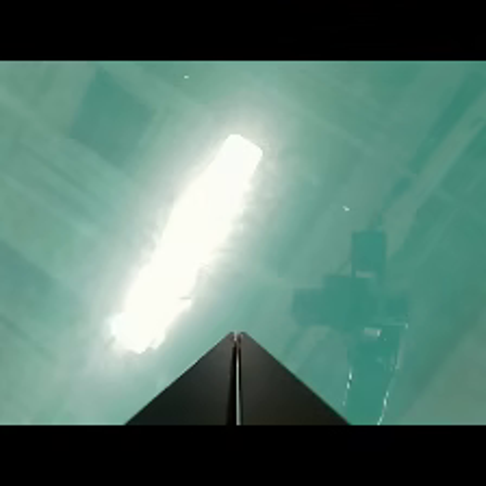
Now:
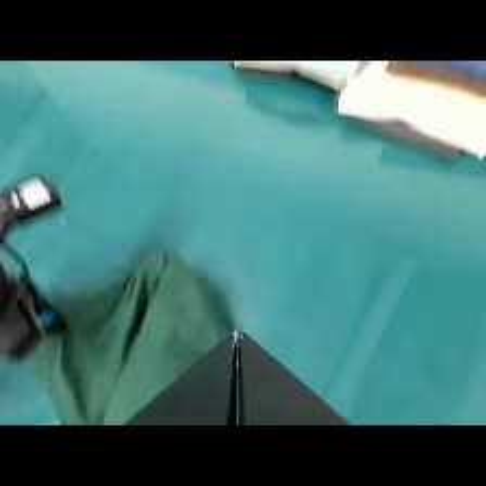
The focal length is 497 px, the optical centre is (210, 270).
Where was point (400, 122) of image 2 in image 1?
out of view
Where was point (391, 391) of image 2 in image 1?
out of view
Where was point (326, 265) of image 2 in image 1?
out of view
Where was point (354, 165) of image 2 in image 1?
out of view
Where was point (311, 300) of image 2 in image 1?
out of view
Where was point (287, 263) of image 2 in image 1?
out of view
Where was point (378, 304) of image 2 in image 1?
out of view
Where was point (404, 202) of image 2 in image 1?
out of view
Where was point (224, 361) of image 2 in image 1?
on the gripper
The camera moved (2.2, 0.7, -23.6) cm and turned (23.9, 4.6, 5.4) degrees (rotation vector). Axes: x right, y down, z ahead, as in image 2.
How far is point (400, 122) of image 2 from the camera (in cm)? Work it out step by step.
Match in image 1: out of view, so can't triangulate
Estimated depth: about 53.4 cm
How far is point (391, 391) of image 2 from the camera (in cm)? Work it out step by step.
Match in image 1: out of view, so can't triangulate
Estimated depth: about 47.9 cm
